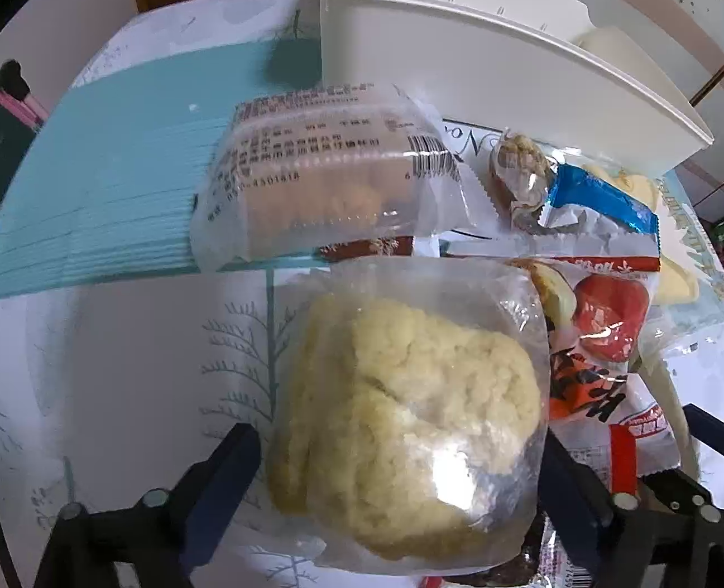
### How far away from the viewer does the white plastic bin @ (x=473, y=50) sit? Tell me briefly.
0.142 meters, roughly.

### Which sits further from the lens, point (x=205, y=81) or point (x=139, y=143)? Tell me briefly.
Point (x=205, y=81) lies farther out.

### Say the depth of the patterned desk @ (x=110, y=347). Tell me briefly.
Estimated at 0.128 meters.

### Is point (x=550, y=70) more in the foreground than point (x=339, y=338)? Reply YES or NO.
NO

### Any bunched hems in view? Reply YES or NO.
NO

